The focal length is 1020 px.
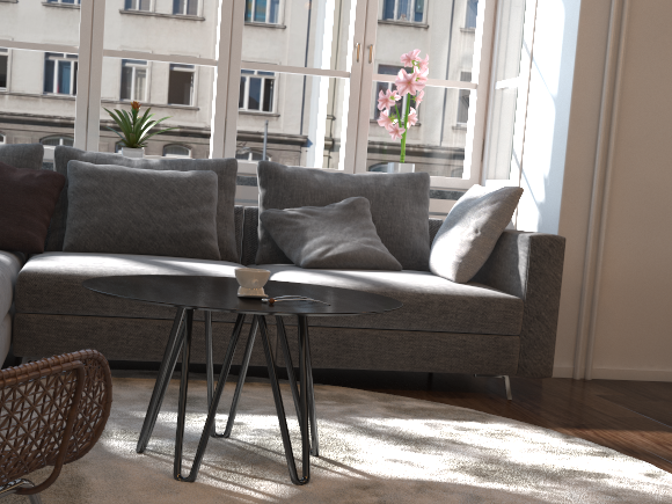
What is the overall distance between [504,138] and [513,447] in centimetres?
2714

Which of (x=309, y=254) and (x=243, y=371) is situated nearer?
(x=243, y=371)

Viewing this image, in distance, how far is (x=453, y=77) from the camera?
179ft

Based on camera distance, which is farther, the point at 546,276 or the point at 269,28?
the point at 269,28

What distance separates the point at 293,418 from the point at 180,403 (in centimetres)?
84

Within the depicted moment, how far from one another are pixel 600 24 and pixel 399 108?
50.8 meters

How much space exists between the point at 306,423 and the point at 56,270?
1405mm

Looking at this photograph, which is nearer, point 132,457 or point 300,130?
point 132,457

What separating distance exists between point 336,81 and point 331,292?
53.3 m

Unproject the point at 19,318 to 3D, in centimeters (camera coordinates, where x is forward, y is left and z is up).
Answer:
(355, 112, -23)

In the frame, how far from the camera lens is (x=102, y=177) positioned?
432 cm

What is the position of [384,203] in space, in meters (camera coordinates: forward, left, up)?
(4.72, -0.22, 0.22)

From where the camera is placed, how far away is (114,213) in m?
4.25

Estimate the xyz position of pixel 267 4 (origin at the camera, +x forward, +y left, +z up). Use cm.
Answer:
(5784, 389, 1383)

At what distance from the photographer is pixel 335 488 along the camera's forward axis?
2561mm

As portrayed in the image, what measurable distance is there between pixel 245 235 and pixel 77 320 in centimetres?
126

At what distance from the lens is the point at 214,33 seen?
191ft

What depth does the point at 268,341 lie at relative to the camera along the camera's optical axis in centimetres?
256

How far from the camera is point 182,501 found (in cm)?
234

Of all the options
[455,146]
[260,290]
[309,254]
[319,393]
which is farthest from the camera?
[455,146]

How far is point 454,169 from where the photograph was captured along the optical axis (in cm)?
5449

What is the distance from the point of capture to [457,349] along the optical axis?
394 centimetres

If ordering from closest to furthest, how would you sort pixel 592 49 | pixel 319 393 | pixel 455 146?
pixel 319 393, pixel 592 49, pixel 455 146
